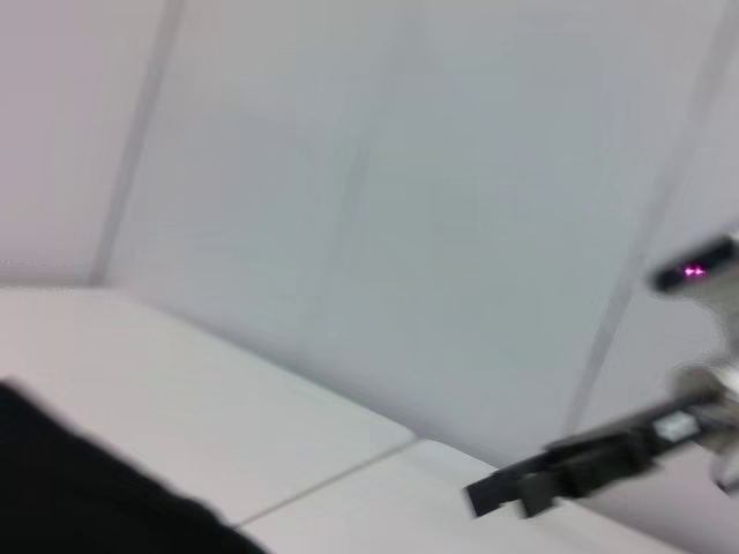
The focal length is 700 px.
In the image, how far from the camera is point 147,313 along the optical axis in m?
1.074

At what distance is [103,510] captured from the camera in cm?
53.0

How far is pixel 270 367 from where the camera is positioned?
3.237ft

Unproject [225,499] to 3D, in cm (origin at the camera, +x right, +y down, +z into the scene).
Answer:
(-11.5, 18.5, 60.0)

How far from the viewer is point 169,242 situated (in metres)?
1.065

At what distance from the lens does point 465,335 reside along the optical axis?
0.885 metres

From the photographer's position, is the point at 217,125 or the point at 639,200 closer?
the point at 639,200

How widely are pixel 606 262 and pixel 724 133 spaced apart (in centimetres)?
18.2

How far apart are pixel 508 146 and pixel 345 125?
8.82 inches

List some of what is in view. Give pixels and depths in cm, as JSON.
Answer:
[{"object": "black shirt", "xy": [81, 486], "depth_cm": 55.6}, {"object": "white tabletop", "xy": [232, 404], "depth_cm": 81.6}]

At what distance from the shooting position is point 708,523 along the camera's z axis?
0.780 metres

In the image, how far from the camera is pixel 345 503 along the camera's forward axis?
0.652 m

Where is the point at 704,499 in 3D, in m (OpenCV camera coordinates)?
(0.377, 0.240, 0.781)

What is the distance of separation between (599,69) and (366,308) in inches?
16.00

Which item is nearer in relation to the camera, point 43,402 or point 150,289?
point 43,402

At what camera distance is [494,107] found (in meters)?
0.866

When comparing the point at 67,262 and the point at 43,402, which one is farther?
the point at 67,262

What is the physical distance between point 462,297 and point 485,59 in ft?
0.968
